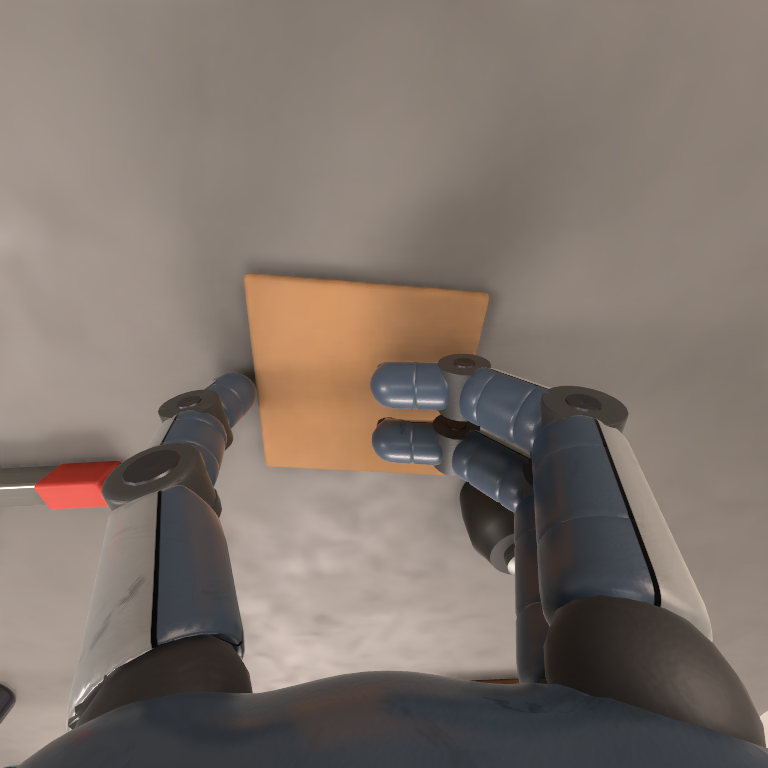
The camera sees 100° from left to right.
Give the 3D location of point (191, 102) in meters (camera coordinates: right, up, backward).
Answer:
(-0.057, 0.083, -0.094)

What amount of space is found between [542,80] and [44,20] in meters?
0.14

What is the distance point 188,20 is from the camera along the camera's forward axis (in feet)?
0.28

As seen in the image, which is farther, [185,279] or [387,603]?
[387,603]

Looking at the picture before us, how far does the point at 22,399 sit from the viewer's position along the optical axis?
13.9 cm

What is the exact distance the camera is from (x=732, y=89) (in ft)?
0.31

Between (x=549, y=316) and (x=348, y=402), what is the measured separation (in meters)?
0.09

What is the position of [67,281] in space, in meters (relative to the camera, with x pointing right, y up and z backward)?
(-0.116, 0.038, -0.117)

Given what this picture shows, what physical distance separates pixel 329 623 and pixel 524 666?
0.736 ft

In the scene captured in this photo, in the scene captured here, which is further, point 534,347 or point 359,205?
point 534,347

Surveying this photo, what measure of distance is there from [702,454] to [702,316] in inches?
3.10

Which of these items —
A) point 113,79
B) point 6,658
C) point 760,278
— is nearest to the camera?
point 113,79

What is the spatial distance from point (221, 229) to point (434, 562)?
0.21 metres

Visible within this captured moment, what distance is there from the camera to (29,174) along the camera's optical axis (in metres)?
0.10

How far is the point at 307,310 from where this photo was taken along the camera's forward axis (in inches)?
4.64

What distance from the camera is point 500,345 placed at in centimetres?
13.1

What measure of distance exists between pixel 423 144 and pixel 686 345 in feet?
0.43

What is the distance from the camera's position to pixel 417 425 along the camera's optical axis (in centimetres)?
11.0

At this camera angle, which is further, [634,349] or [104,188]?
[634,349]

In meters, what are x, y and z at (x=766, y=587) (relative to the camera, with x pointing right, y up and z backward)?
(0.261, -0.139, -0.217)

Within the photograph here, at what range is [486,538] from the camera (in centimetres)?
14.2

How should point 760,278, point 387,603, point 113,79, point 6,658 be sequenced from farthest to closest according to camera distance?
1. point 6,658
2. point 387,603
3. point 760,278
4. point 113,79

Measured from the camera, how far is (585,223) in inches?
4.34
